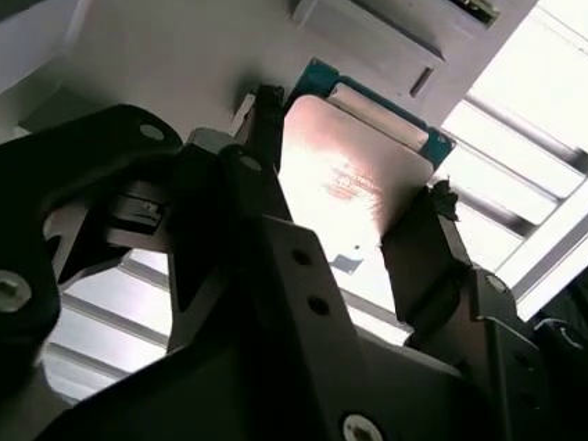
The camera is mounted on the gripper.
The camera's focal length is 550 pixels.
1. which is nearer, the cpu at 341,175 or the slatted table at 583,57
It's the cpu.
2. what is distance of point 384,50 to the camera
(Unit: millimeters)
Roughly 198 mm.
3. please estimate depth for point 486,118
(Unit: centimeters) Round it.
23 cm, roughly.
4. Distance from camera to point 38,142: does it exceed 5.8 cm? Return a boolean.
true
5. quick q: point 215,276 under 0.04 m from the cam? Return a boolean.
false
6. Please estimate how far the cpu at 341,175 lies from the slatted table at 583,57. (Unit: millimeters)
132 mm
